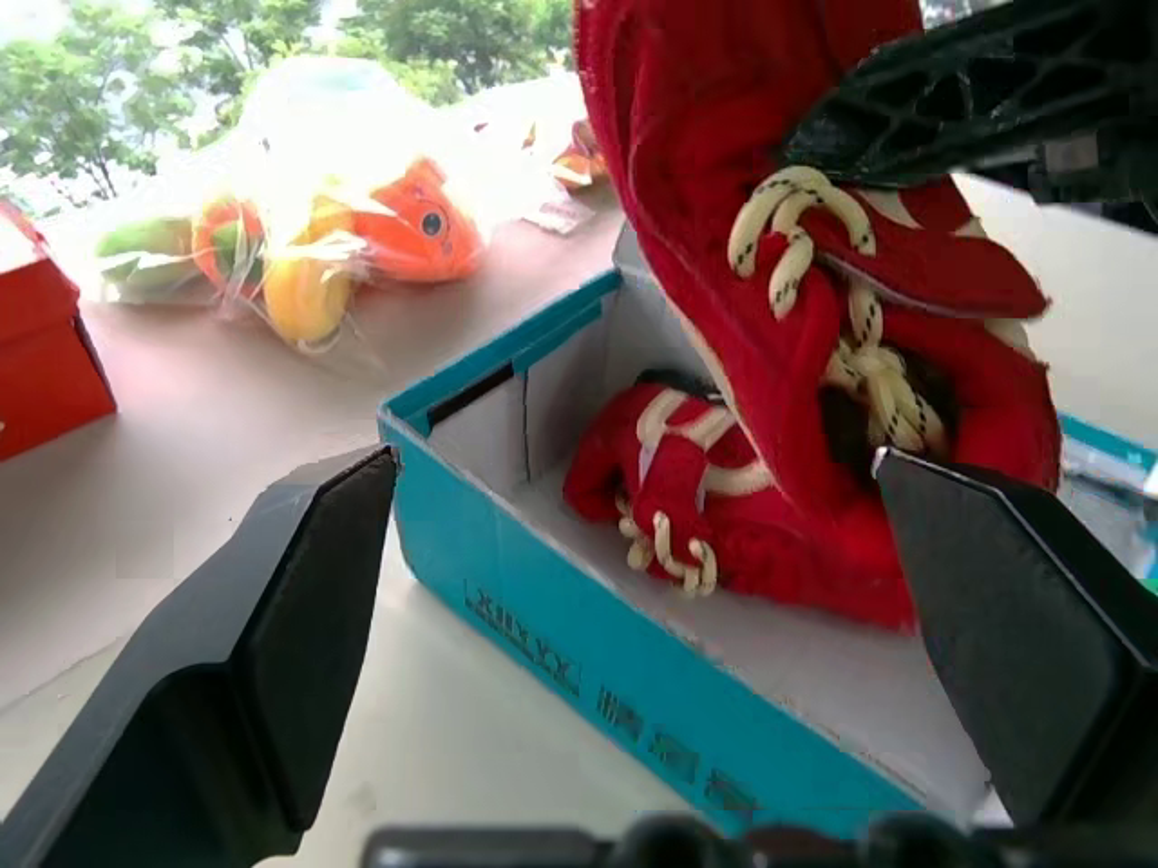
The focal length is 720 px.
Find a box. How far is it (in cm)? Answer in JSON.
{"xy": [55, 389], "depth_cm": 32.8}
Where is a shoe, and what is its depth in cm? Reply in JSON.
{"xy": [806, 284], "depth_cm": 14.8}
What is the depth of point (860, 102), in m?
0.15
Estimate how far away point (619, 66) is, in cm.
16.6
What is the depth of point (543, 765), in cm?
23.4
